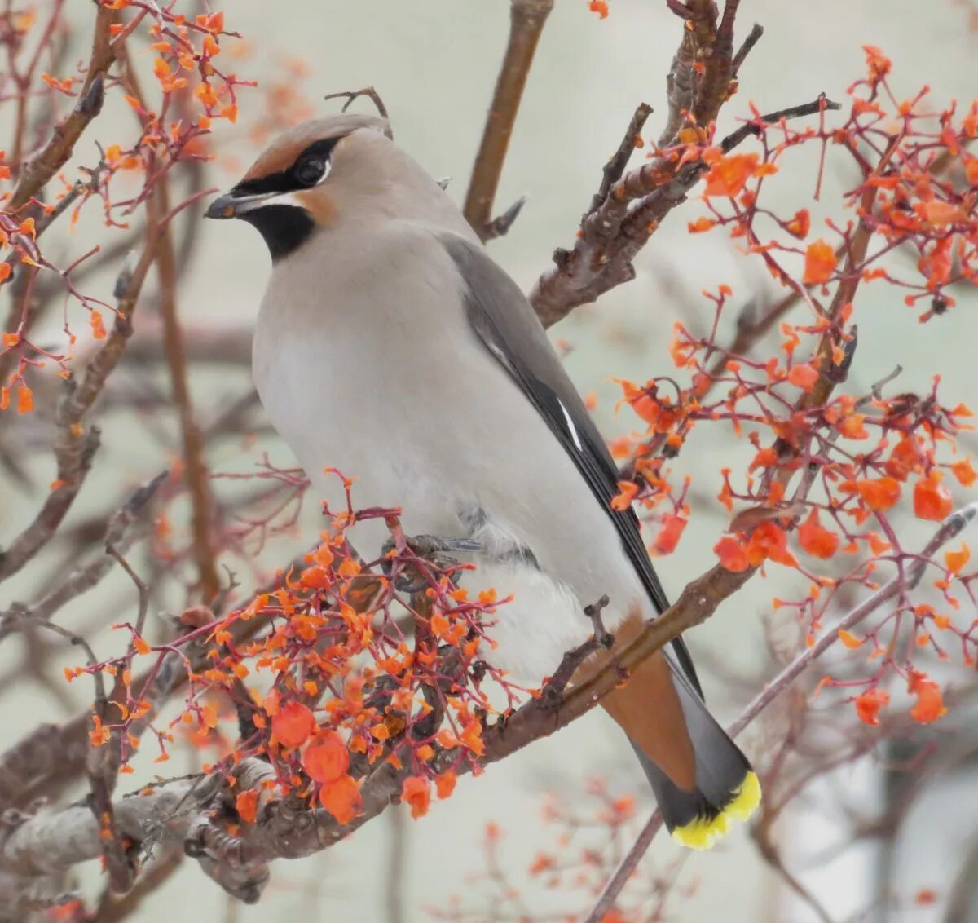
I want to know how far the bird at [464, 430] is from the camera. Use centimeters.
48.5 centimeters
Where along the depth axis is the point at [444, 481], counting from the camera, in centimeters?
48.5 centimeters
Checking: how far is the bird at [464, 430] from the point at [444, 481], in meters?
0.012 meters
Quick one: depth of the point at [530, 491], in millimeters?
492 millimeters
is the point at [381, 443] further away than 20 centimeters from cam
yep
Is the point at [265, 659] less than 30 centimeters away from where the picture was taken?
nope
